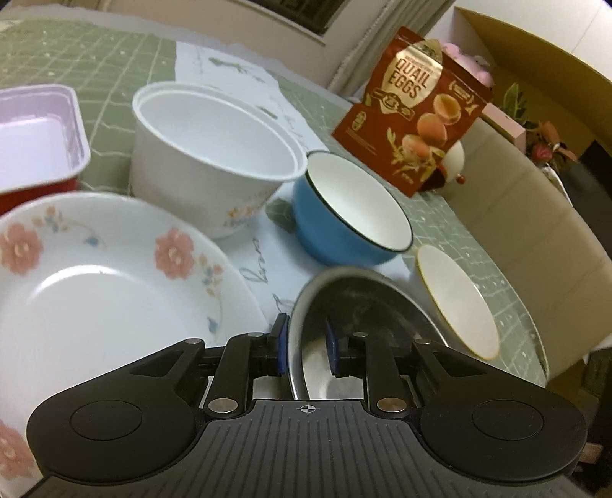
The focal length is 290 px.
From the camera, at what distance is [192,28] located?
138.7 cm

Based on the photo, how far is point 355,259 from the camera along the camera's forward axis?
10.15 inches

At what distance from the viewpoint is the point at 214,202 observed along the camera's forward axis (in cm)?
17.7

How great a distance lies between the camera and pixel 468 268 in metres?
0.565

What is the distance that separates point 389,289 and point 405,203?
430 millimetres

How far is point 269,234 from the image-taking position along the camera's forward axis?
0.269 metres

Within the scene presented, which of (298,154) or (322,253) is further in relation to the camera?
(322,253)

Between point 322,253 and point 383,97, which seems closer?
point 322,253

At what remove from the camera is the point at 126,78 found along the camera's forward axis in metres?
0.319

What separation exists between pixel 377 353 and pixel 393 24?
2357 millimetres

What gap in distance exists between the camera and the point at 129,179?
0.207m

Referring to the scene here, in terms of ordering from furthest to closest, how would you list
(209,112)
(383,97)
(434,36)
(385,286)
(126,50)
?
1. (434,36)
2. (383,97)
3. (126,50)
4. (209,112)
5. (385,286)

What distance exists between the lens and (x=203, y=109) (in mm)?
234

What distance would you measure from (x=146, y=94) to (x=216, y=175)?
10.7cm

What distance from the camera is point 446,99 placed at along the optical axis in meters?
0.550

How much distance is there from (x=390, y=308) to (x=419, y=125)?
0.540 meters

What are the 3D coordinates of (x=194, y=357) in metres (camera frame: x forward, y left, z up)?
(0.082, 0.036, -0.033)

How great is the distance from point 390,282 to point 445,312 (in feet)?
0.552

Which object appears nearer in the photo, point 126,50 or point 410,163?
point 126,50

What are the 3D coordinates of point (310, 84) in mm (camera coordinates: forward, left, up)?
(1049, -13, 706)

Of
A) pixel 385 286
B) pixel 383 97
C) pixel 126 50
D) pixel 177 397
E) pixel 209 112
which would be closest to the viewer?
pixel 177 397

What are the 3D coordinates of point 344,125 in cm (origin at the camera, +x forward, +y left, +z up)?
(65.2, -9.1, 31.5)

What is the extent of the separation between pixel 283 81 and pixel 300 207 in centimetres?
71.0
